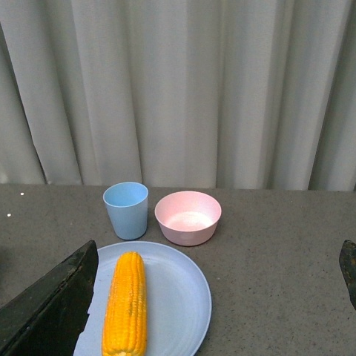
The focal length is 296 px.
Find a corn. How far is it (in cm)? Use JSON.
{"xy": [125, 304], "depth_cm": 35.2}
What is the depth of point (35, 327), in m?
0.07
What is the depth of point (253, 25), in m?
0.51
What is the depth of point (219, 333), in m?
0.37
